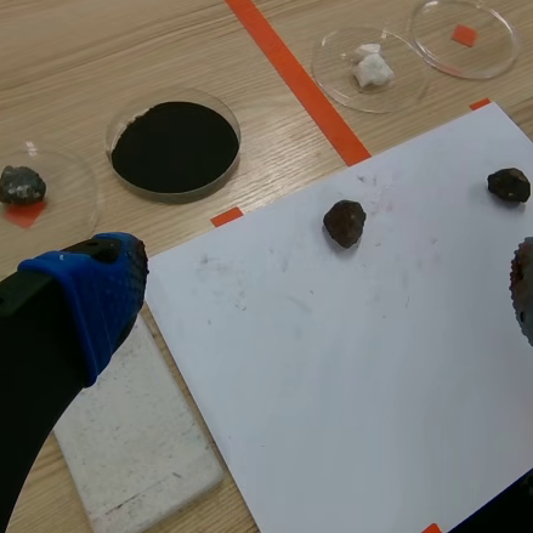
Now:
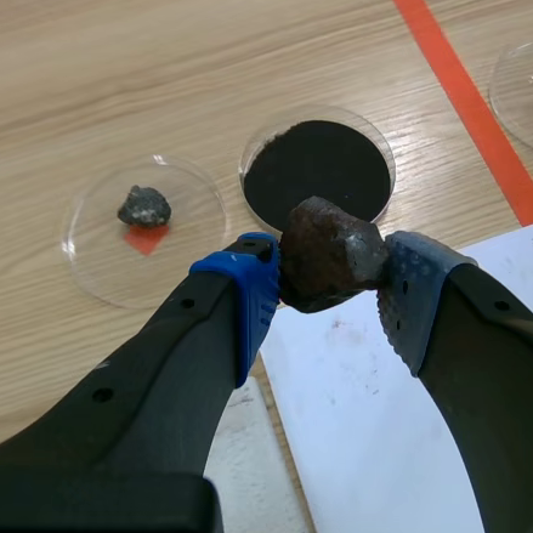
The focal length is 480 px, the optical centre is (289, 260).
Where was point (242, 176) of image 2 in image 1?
[109, 153]
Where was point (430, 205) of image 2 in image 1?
[273, 159]
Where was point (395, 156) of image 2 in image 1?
[240, 123]
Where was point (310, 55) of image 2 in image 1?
[159, 50]
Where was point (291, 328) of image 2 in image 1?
[167, 269]
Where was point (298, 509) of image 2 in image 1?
[187, 405]
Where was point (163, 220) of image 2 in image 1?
[39, 194]
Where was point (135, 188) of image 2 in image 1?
[8, 168]
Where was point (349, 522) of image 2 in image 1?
[233, 412]
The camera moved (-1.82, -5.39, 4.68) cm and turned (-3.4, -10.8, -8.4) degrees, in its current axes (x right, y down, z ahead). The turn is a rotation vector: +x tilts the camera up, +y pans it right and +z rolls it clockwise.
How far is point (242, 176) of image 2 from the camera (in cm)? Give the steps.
Same point in image 1: (109, 153)
Lens distortion: small
With the camera's turn undone = (109, 153) rotated by (3.4, 10.8, 8.4) degrees = (223, 111)
Disparity in y = 111 - 176 = -65 px
Pixels from centre = 111 - 260 = -149 px
Depth = (focal length × move down - pixels from centre × move ahead) / disparity = (480 × (-5.39) - (-149) × 4.68) / (-65) = (-2587.2 - (-697.32)) / (-65) = -1889.88 / (-65) = 29.1 cm
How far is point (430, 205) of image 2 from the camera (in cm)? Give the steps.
Same point in image 1: (273, 159)
Lens distortion: small
With the camera's turn undone = (273, 159) rotated by (3.4, 10.8, 8.4) degrees = (382, 133)
Disparity in y = 133 - 205 = -72 px
Pixels from centre = 133 - 260 = -127 px
Depth = (focal length × move down - pixels from centre × move ahead) / disparity = (480 × (-5.39) - (-127) × 4.68) / (-72) = (-2587.2 - (-594.36)) / (-72) = -1992.84 / (-72) = 27.7 cm
